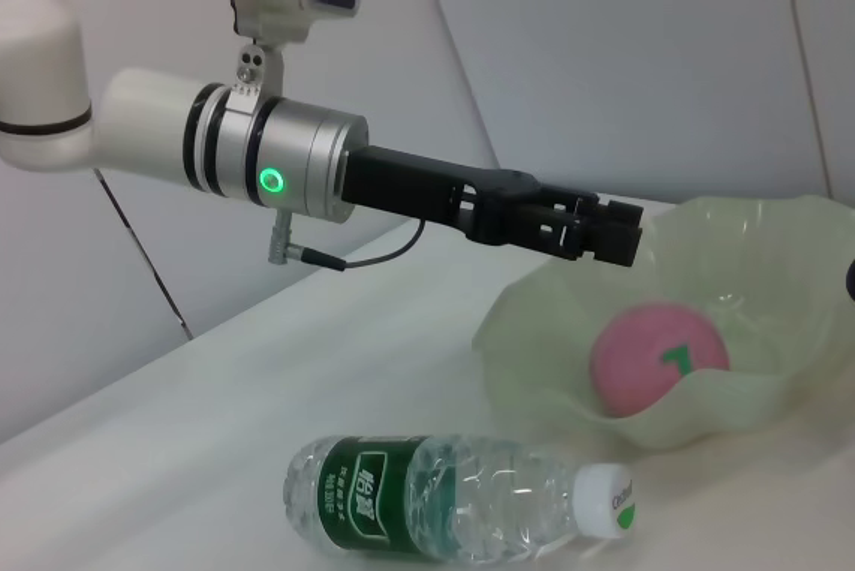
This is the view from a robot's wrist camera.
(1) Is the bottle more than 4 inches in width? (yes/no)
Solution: No
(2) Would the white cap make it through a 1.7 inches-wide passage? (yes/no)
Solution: Yes
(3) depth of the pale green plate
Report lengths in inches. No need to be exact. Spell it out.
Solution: Twenty-one inches
